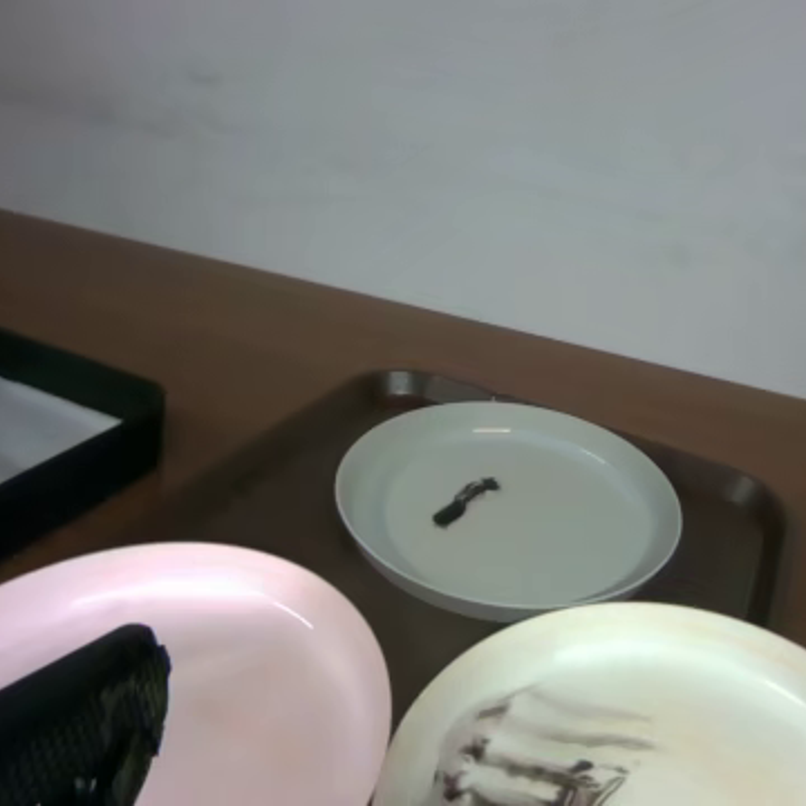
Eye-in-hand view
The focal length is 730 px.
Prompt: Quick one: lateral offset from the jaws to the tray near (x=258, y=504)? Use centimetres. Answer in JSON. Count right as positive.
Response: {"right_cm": -13.7}

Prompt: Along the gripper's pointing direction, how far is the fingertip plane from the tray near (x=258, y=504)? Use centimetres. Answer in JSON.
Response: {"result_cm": 26.2}

